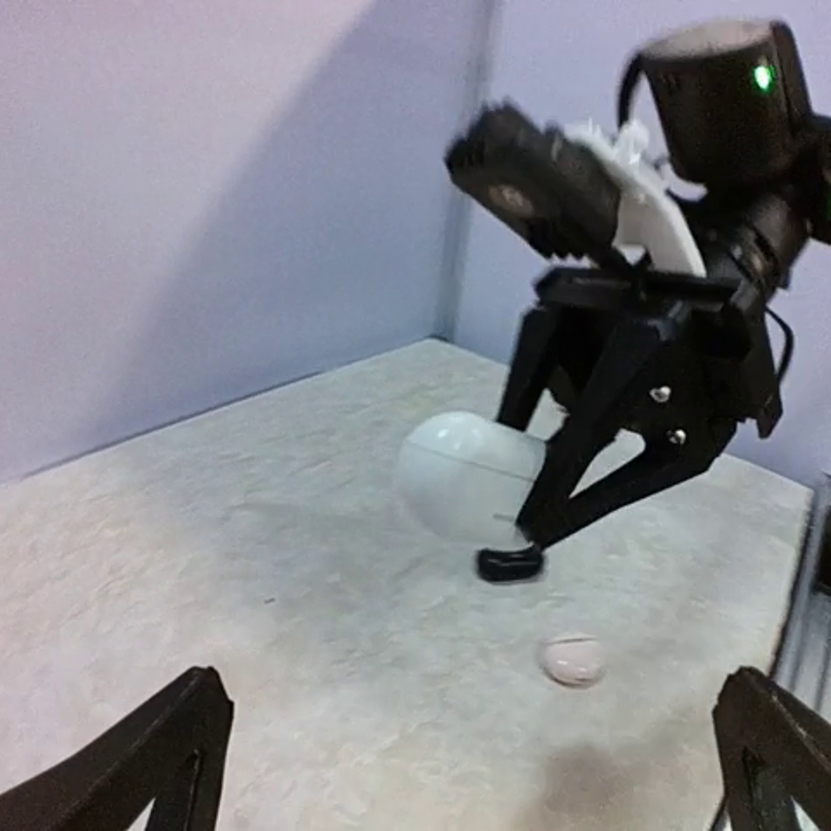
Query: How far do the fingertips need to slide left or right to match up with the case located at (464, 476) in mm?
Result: Roughly 2 mm left.
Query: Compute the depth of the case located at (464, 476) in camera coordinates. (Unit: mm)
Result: The depth is 174 mm.
